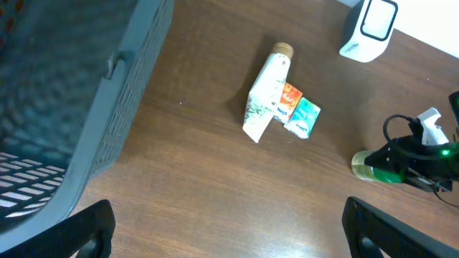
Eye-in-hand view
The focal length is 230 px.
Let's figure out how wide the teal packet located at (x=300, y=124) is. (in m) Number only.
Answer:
0.052
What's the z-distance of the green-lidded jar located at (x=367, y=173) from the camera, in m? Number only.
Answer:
0.487
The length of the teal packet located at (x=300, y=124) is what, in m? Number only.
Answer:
0.077
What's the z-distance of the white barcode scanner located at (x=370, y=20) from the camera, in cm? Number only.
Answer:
51.1
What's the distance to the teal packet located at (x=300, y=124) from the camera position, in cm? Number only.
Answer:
48.8
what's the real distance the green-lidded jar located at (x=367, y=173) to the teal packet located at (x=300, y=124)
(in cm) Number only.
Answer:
17.6
